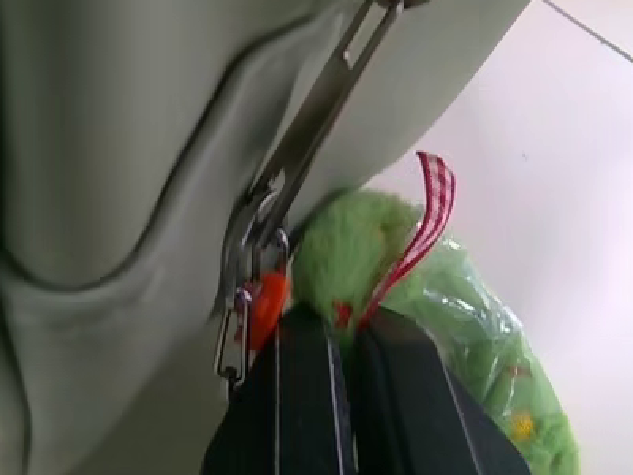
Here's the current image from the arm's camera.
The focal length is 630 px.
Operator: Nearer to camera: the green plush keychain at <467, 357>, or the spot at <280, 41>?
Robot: spot at <280, 41>
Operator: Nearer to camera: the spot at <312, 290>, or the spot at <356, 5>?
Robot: spot at <356, 5>
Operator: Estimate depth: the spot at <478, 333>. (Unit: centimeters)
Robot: 10.0
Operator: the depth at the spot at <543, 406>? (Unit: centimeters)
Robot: 9.9
